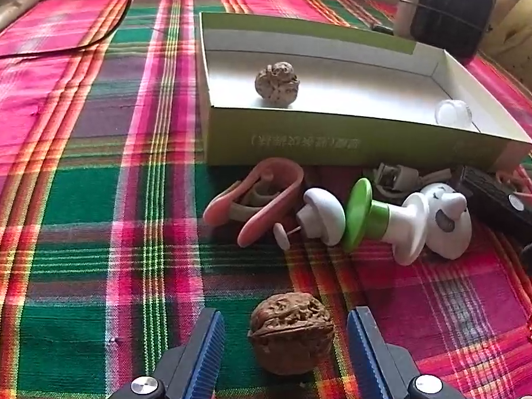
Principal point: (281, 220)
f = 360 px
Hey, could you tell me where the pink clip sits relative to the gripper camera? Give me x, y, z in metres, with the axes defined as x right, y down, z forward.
(-0.002, -0.024, 0.166)

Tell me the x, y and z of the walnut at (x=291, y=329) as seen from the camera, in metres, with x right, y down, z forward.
(0.002, 0.032, 0.108)

